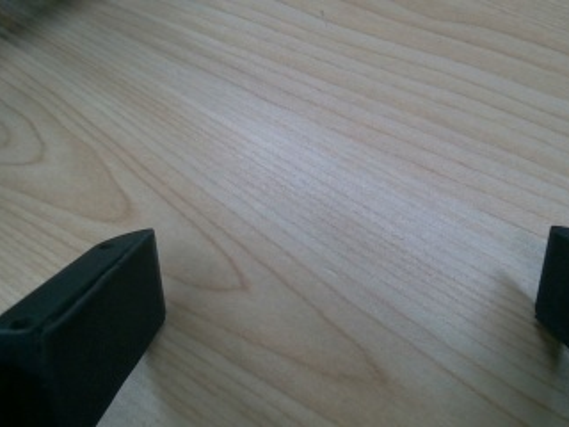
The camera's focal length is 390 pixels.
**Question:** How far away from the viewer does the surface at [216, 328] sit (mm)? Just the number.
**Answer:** 98

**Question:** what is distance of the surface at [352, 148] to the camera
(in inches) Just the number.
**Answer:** 4.7

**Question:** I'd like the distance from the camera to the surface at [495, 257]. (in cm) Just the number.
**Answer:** 10.1

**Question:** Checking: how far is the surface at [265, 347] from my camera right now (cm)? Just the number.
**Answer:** 9.5

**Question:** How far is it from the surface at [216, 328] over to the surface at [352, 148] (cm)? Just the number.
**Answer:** 6.6

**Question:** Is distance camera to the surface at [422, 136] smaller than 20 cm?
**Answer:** yes

